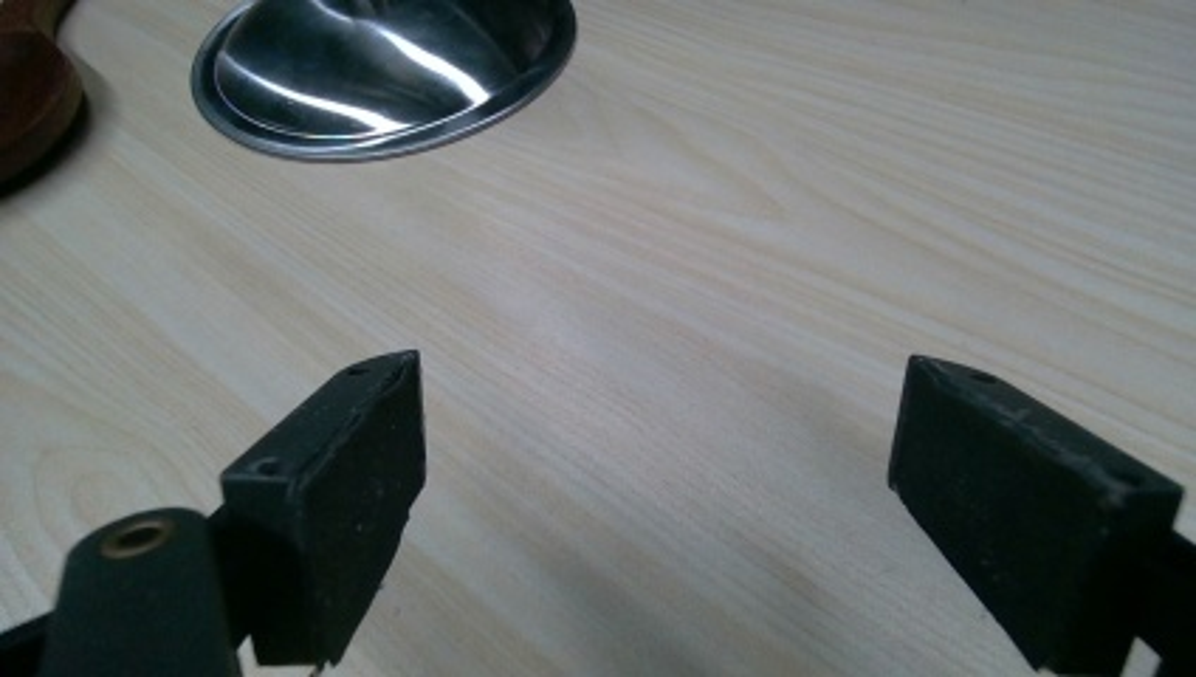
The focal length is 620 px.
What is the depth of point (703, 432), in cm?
14.3
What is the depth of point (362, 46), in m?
0.227
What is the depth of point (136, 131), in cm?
21.7
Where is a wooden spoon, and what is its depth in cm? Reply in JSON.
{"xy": [38, 77], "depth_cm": 21.3}
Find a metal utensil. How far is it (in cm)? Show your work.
Position in the image: (331, 77)
Endpoints: (193, 80), (551, 80)
Span in the image = 551 - 193 = 358 px
Actual span ~ 13.5 cm
Distance = focal length * actual span / span in the image = 620 * 13.5 / 358 = 23.4 cm
